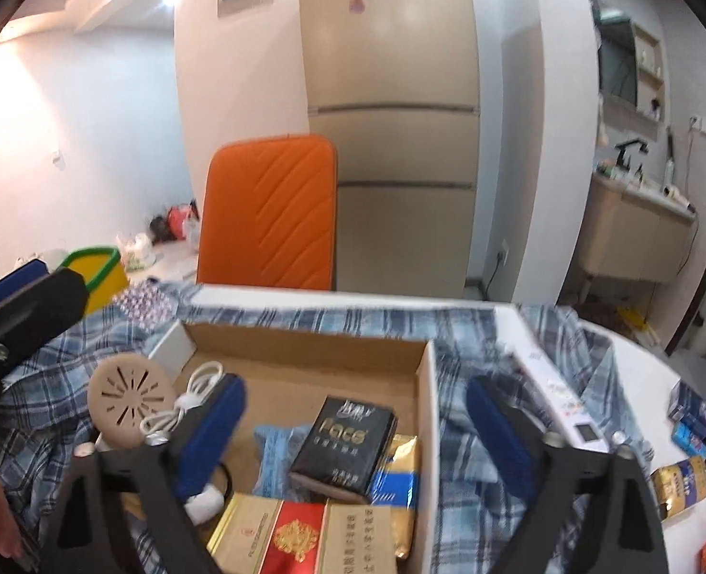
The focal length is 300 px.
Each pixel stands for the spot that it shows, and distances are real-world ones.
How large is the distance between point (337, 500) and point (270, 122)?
5.015 feet

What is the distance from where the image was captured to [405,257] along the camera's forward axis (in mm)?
1009

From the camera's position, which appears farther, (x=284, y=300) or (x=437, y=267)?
(x=437, y=267)

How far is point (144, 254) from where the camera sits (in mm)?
2050

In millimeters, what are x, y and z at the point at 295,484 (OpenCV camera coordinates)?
(-35, 117, 145)

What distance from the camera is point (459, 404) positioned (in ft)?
0.70

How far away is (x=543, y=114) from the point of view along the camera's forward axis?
70.5cm

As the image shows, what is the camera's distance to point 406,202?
0.90m

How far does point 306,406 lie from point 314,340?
5.5 cm

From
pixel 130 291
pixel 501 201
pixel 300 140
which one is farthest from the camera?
pixel 501 201

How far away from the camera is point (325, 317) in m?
0.32

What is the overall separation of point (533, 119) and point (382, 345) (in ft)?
3.51

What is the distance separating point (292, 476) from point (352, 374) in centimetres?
11.5

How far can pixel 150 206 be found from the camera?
243.0cm

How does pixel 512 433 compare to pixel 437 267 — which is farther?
pixel 437 267

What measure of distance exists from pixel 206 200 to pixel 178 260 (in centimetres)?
195.6

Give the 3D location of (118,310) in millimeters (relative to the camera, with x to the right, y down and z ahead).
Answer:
(-302, 28, 289)

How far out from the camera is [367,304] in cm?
34.6

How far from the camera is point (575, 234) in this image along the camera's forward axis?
0.90 metres

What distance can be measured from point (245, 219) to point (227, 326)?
366 mm

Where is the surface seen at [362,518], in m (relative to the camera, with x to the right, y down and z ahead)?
(0.005, 0.115, 0.114)

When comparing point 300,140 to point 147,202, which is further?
point 147,202

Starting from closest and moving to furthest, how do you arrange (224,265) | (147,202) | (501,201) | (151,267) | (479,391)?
(479,391) < (224,265) < (501,201) < (151,267) < (147,202)
